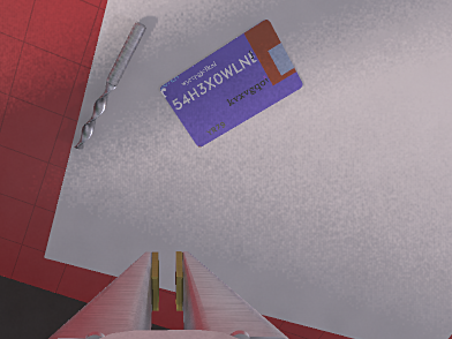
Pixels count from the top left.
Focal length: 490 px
The Euclidean distance from the gripper fingertips to the card seen at [232, 84] is 202 mm.
To bring the tool in line with the drill bit seen at [113, 80], nudge it left.
Aligning the TCP with point [424, 216] requires a shift to the right.
Moving straight along its axis, the tool tip reaches the level of the drill bit seen at [113, 80] after 190 mm.
For the fingers to line up with point [172, 307], the hand should shift 5 mm to the right.
